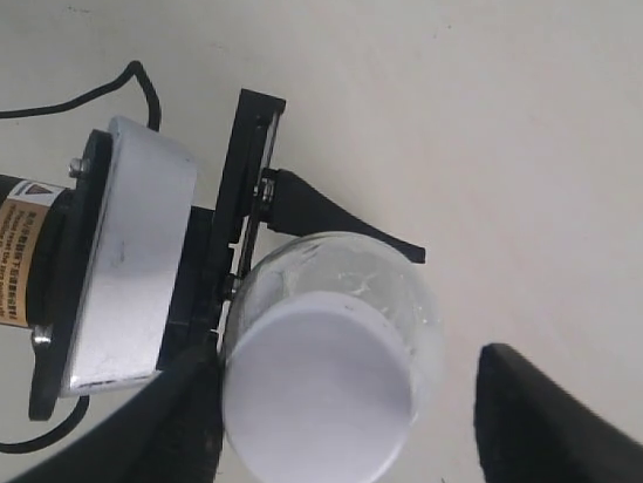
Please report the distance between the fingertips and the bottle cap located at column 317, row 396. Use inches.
0.3

